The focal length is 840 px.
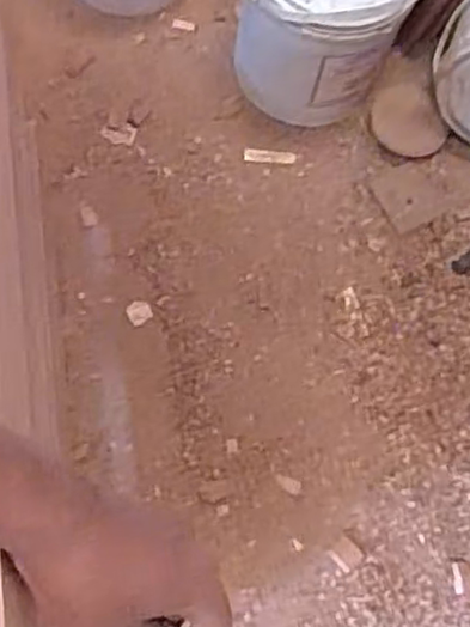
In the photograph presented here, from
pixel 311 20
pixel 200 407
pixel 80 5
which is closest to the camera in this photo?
pixel 311 20

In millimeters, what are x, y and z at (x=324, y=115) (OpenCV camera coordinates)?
(108, -240, 1017)

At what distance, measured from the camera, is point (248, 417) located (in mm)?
913

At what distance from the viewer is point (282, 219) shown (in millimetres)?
986

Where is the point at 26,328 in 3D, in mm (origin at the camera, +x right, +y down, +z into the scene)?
(-228, 16, 915)

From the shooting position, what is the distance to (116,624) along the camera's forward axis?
37.9 centimetres

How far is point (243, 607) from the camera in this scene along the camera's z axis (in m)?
0.858

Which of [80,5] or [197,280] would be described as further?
[80,5]

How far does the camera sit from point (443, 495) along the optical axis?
0.901 m

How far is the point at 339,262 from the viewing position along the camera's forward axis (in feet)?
3.181

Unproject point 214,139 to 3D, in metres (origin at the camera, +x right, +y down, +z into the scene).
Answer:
(-0.025, -0.212, 1.019)

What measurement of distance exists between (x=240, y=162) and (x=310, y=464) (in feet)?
1.201

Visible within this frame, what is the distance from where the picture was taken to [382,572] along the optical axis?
0.878 m

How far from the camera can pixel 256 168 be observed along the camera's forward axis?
1.009 metres

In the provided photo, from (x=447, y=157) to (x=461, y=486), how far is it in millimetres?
387

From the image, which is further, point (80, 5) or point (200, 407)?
point (80, 5)

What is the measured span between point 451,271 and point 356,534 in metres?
0.314

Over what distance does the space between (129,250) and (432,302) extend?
0.348 meters

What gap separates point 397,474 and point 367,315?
17.8 cm

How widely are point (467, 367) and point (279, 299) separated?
22.0 centimetres

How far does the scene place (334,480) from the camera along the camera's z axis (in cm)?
90.0

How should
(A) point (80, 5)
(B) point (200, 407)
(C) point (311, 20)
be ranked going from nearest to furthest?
(C) point (311, 20) < (B) point (200, 407) < (A) point (80, 5)

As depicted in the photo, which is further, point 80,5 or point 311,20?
point 80,5
